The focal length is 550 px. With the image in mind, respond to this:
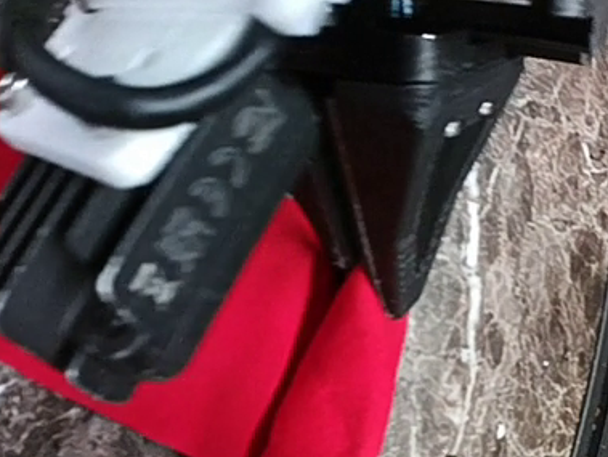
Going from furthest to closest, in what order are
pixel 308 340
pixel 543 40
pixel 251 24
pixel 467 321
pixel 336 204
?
pixel 467 321 > pixel 308 340 > pixel 336 204 > pixel 543 40 > pixel 251 24

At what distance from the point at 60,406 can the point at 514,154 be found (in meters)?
0.185

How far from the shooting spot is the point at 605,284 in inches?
8.60

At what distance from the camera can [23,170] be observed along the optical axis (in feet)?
0.217

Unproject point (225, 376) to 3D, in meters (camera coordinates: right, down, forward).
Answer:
(-0.021, 0.040, 0.144)

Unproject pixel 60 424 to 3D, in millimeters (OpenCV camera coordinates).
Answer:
(-64, 51, 129)

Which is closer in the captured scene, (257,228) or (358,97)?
(257,228)

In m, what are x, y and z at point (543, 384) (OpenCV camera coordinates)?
(0.091, 0.061, 0.193)

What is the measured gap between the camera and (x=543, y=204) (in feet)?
0.692

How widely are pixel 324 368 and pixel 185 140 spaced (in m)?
0.096

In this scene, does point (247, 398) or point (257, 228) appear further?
point (247, 398)

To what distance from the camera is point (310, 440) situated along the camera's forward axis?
133mm

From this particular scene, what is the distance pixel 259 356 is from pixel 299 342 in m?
0.012

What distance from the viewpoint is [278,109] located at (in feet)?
0.237

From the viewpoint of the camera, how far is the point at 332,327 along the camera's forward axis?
146mm

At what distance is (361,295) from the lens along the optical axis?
14.5 cm

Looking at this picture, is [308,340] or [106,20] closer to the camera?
[106,20]

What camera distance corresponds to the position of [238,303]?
0.492 ft

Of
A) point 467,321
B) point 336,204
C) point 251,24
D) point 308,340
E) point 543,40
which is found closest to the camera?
point 251,24

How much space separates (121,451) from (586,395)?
179 millimetres

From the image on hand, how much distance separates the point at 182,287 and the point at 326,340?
0.284ft

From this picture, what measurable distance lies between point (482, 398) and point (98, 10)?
16.9cm

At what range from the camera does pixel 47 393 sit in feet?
0.424
